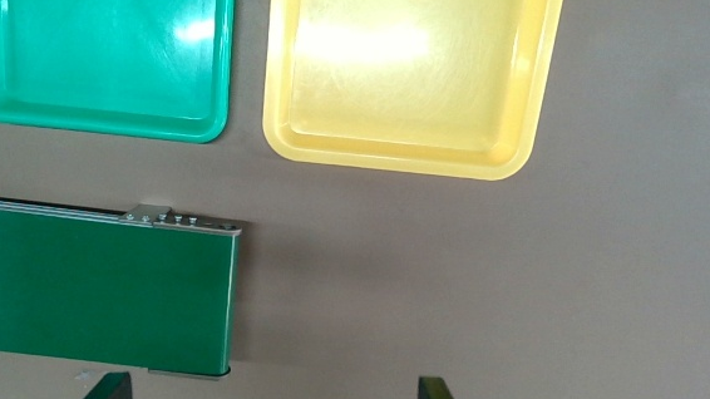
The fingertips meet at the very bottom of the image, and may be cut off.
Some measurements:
Moving forward 0.7 m along where it's aimed, does the hand stay short of the green tray at pixel 100,8? True or false?
=> false
Side of the yellow tray at pixel 415,15 with respect to the end effector: left or right?
=> right
Along the gripper's pointing direction, how far is the fingertip plane from the yellow tray at pixel 415,15 in metres? Round it.
=> ~0.33 m
what's the in-plane offset to the green tray at pixel 100,8 from the tool tip's line
[metres] Round it.
=> 0.19 m to the left and 0.22 m up
To aim at the yellow tray at pixel 415,15, must I shift up or down in what my camera sees?
=> up
